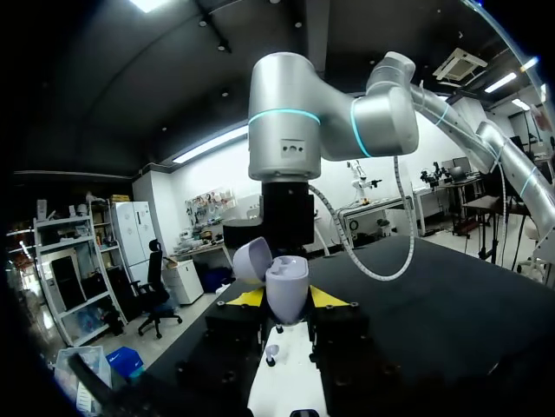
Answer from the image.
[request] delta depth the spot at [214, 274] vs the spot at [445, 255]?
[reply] by 228.0 cm
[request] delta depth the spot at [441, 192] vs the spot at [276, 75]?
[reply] by 245.6 cm
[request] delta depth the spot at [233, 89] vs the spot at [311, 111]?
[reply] by 227.9 cm
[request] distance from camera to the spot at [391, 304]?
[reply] 26.4 cm or so.
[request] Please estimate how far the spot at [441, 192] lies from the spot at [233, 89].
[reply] 428.2 cm or so.
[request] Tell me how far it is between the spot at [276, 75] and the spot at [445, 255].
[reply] Somewhere around 51.2 cm.
